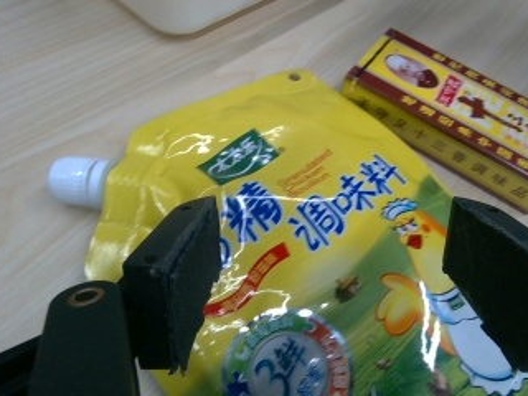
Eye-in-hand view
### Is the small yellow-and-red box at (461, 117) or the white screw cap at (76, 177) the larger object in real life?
the small yellow-and-red box

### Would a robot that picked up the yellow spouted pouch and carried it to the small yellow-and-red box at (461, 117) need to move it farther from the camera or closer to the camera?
farther

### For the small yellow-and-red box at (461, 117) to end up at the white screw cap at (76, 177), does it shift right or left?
left

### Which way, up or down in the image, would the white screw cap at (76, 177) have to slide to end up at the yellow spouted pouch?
down

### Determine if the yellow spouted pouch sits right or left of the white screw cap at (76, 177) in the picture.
right

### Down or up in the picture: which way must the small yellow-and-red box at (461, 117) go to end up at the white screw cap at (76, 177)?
down

